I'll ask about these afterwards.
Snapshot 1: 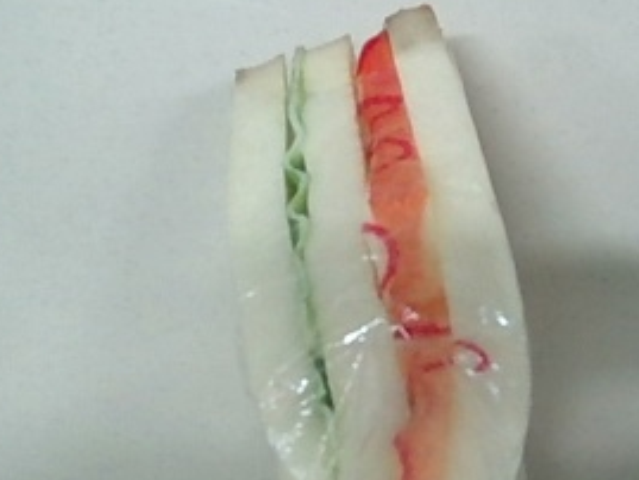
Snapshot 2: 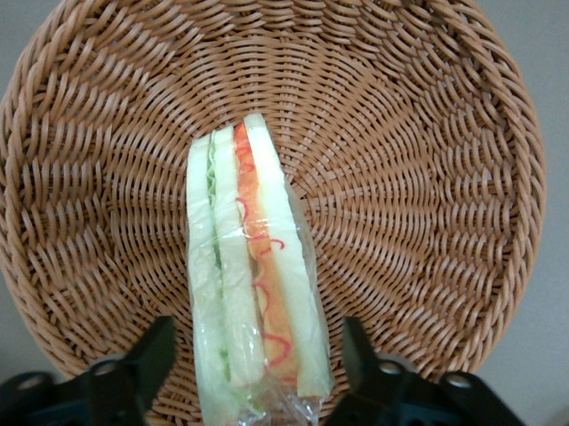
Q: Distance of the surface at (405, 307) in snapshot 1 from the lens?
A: Estimated at 15.9 cm.
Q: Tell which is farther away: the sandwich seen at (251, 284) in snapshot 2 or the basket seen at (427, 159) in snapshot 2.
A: The basket lies farther out.
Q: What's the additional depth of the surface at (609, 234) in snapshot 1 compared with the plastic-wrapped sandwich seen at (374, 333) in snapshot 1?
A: Depth difference is 6.7 cm.
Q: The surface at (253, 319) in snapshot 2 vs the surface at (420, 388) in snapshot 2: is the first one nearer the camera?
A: No.
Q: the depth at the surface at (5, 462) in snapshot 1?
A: The depth is 26.4 cm.
